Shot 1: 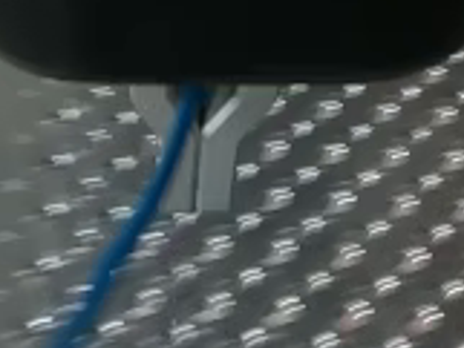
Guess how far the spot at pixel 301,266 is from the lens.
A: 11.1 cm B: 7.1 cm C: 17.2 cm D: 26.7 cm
D
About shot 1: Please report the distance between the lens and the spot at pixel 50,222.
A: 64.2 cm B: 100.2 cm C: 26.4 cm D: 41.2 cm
C
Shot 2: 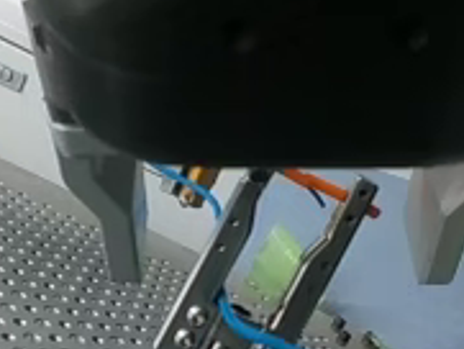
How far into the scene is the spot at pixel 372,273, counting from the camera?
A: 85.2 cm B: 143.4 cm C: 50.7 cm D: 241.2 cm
A
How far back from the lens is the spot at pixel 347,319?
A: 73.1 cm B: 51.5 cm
A
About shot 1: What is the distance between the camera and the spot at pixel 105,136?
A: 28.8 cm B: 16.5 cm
A
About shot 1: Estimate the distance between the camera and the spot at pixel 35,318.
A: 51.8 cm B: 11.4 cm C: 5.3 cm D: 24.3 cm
D
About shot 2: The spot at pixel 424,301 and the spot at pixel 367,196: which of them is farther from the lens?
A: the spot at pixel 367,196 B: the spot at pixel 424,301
B
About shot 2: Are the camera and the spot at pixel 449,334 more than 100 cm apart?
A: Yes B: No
B
